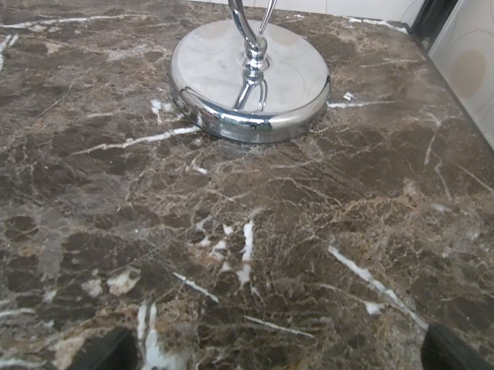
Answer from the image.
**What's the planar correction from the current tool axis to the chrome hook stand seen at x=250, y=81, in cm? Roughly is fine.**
left: 3, up: 4

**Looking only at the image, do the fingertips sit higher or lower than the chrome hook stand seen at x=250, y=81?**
lower

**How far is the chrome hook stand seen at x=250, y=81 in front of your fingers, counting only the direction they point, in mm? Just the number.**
194

